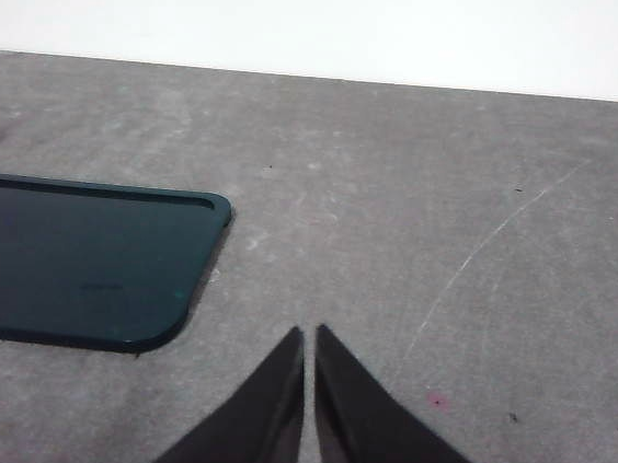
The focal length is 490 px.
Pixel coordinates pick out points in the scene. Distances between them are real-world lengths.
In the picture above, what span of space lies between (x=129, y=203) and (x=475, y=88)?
0.50 metres

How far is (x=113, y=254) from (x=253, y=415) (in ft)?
0.91

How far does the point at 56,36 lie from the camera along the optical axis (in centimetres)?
70.5

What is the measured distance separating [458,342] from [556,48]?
0.52 metres

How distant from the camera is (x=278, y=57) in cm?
68.5

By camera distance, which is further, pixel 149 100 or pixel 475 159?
pixel 149 100

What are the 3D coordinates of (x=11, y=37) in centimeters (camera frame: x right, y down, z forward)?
(-43.2, -28.2, 71.4)

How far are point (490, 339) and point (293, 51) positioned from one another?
20.29 inches

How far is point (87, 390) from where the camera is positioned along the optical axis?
24.6 centimetres

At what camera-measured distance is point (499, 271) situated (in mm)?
343

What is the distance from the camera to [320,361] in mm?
103

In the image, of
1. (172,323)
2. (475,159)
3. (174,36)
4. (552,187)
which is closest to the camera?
(172,323)

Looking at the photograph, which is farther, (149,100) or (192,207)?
(149,100)

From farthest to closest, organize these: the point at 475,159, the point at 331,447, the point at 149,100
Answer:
the point at 149,100, the point at 475,159, the point at 331,447

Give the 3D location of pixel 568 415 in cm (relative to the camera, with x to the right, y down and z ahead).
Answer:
(12.9, 9.1, 24.8)

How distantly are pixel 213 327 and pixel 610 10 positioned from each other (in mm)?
630

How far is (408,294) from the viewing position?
31.8 centimetres

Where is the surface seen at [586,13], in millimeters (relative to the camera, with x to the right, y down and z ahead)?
(345, -272, 614)

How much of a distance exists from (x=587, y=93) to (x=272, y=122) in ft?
1.43

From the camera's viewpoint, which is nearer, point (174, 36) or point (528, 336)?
point (528, 336)

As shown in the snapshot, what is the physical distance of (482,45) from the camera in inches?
25.51

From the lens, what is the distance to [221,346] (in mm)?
274

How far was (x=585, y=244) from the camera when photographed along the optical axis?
1.237ft
